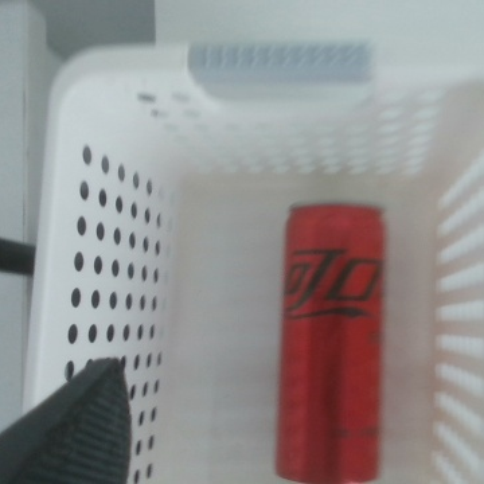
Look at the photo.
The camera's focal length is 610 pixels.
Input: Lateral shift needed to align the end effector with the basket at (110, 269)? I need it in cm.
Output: left: 9.4
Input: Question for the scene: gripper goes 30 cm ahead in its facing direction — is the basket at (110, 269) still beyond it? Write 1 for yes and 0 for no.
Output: 0
